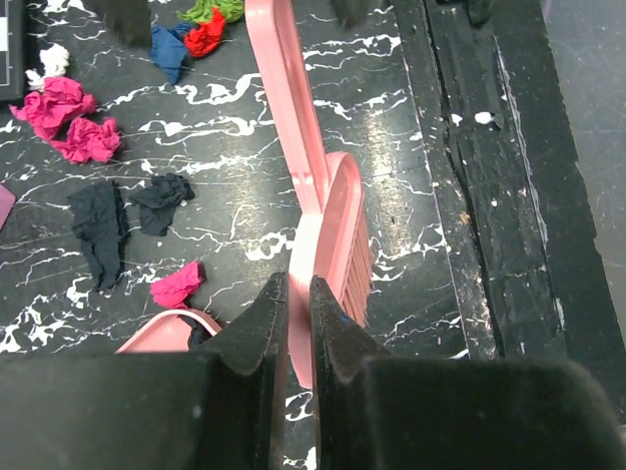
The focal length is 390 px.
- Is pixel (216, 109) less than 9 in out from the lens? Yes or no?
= No.
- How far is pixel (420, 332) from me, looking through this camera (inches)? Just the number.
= 15.7
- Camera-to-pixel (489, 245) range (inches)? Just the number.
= 16.1
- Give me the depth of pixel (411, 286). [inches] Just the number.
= 15.8
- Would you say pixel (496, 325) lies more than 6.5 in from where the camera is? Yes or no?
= Yes.
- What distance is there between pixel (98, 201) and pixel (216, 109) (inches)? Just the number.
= 6.1
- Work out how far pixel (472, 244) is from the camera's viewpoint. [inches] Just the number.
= 16.2
